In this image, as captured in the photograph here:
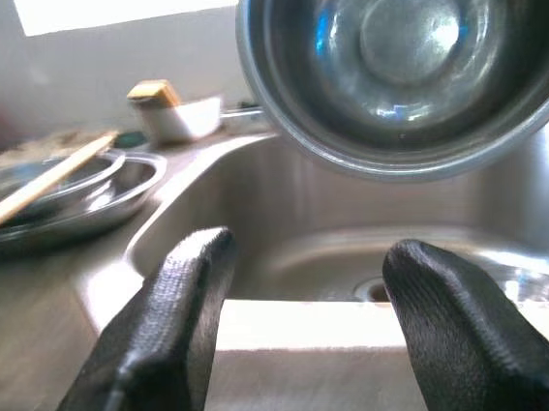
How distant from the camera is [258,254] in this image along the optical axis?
571 mm

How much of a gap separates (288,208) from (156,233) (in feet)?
1.016

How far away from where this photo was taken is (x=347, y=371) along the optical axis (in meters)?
0.154

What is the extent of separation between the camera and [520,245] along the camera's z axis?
533 mm

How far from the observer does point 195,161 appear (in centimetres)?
50.8

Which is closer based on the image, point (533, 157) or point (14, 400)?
point (14, 400)

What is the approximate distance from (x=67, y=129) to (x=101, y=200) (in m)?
0.559

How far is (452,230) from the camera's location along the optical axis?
0.601 m

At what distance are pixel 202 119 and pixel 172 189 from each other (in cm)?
22.3

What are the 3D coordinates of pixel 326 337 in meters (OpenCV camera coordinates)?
(0.023, 0.058, 0.172)

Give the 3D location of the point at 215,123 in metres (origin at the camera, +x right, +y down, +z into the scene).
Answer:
(-0.092, -0.129, 0.621)

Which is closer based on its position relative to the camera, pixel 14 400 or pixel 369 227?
pixel 14 400

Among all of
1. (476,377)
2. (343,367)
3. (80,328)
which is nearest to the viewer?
(476,377)

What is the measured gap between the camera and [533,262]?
0.506 meters

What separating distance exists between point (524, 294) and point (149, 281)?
507 mm

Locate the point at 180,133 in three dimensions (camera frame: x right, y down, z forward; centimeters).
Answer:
(-14.1, -10.8, 60.0)

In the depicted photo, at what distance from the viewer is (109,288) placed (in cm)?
24.0

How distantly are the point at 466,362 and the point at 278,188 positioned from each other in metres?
0.541

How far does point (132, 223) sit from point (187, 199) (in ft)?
0.271

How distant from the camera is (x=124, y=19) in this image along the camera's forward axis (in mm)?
674

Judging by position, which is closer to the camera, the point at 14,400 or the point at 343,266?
the point at 14,400

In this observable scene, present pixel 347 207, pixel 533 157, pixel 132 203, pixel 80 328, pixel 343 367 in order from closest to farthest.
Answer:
pixel 343 367 → pixel 80 328 → pixel 132 203 → pixel 533 157 → pixel 347 207

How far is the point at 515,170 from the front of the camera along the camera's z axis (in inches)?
20.71
